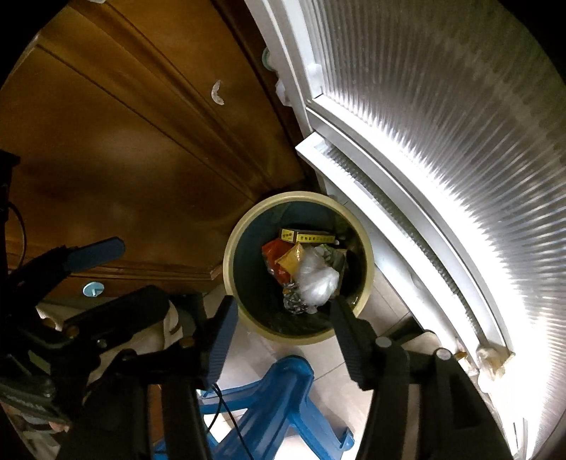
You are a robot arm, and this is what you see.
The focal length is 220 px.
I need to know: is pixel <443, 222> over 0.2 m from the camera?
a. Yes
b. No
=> b. No
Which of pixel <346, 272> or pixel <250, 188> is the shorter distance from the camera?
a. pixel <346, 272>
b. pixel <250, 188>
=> b. pixel <250, 188>
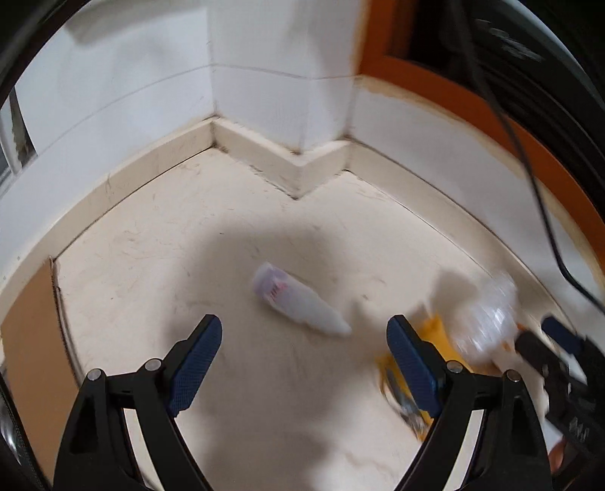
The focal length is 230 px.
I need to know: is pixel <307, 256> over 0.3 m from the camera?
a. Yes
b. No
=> b. No
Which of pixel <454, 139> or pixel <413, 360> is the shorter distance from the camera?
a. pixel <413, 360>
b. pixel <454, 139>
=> a. pixel <413, 360>
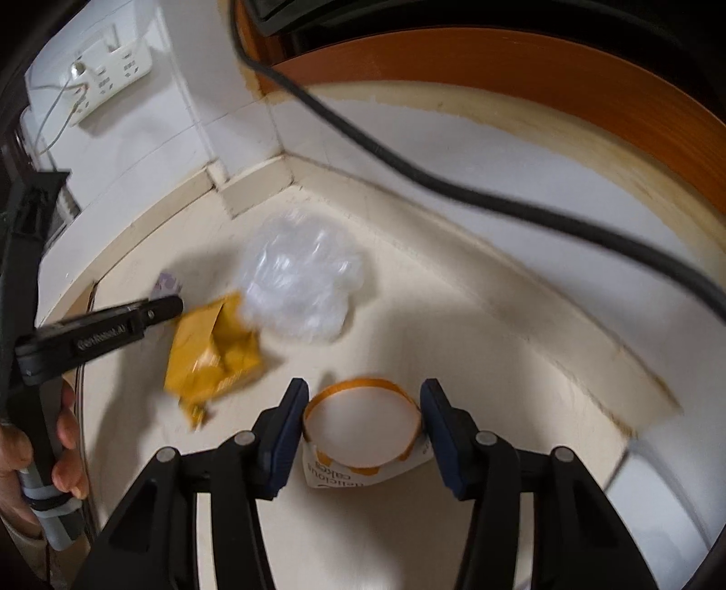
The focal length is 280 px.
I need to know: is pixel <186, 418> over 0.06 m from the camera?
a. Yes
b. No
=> a. Yes
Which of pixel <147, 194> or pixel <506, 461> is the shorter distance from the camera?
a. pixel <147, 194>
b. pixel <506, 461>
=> b. pixel <506, 461>
